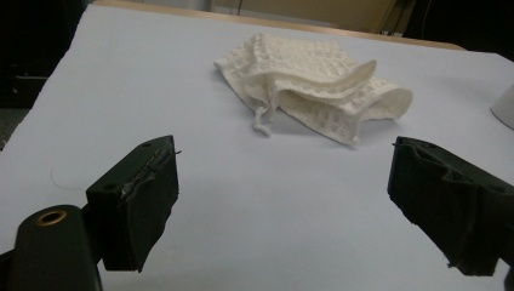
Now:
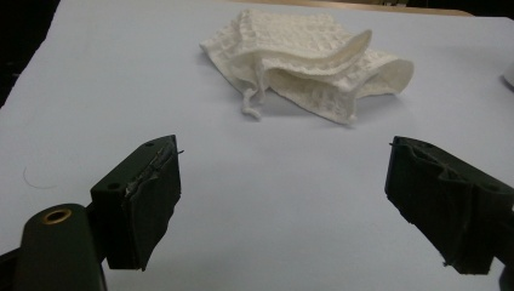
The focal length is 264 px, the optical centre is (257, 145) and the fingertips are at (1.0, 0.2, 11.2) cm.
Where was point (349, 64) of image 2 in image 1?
[355, 90]
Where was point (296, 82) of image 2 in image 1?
[303, 103]
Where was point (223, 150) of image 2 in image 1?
[234, 164]
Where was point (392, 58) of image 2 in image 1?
[393, 87]
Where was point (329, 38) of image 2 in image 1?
[335, 64]
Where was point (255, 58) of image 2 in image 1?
[267, 79]
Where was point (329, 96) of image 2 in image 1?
[334, 118]
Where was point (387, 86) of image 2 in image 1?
[387, 112]
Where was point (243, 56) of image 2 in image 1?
[256, 76]
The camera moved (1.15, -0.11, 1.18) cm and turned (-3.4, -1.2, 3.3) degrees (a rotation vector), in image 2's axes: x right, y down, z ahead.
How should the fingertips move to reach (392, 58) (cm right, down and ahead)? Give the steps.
In image 1: (393, 87)
Lens distortion: small
Without the rotation = (393, 87) rotated by (3.4, 1.2, -3.3) degrees = (398, 61)
Shift in x = 398 − 392 = 6 px, too small to triangulate
Estimated depth ≈ 20.7 cm
Right of the camera = (x − centre x) × depth / focal length = (392 − 257) × 20.7 / 264 = 10.6 cm
Down from the camera = (y − centre y) × depth / focal length = (58 − 145) × 20.7 / 264 = -6.8 cm
From the fingertips = (right, down, depth) − fingertips = (10.6, -6.8, 20.7) − (1.0, 0.2, 11.2) = (9.6, -7.0, 9.5) cm
Between the fingers? no
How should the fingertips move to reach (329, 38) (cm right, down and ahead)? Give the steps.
In image 1: (335, 64)
Lens distortion: small
Without the rotation = (335, 64) rotated by (3.4, 1.2, -3.3) degrees = (337, 41)
Shift in x = 337 − 329 = 8 px, too small to triangulate
Estimated depth ≈ 22.9 cm
Right of the camera = (x − centre x) × depth / focal length = (329 − 257) × 22.9 / 264 = 6.2 cm
Down from the camera = (y − centre y) × depth / focal length = (38 − 145) × 22.9 / 264 = -9.3 cm
From the fingertips = (right, down, depth) − fingertips = (6.2, -9.3, 22.9) − (1.0, 0.2, 11.2) = (5.2, -9.5, 11.7) cm
Between the fingers? no
